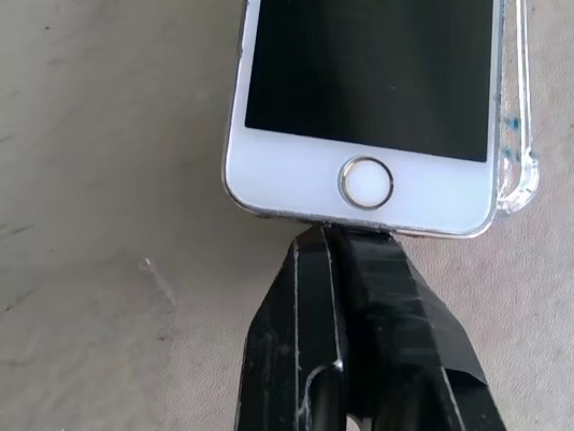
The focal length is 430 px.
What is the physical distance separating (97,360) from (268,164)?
0.061 m

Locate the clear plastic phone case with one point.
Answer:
[519,149]

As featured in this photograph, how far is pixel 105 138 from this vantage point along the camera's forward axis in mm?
99

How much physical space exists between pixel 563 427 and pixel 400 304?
0.076 meters

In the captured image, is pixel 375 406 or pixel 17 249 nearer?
pixel 375 406

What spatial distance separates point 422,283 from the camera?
0.237 ft

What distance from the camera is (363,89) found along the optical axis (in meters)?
0.082

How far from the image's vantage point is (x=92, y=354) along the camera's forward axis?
9.8cm

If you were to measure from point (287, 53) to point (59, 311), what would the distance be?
3.01 inches

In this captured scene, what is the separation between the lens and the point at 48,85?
0.100 metres

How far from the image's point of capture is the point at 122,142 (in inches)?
3.89

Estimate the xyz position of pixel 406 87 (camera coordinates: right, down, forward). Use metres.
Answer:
(0.024, -0.025, 0.083)

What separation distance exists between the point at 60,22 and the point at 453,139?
95 millimetres

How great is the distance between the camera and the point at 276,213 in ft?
0.264

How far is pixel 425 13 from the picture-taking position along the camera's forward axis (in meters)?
0.083

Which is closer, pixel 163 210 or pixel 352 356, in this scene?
pixel 352 356

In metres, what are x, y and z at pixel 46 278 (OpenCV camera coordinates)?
(-0.055, 0.015, 0.098)
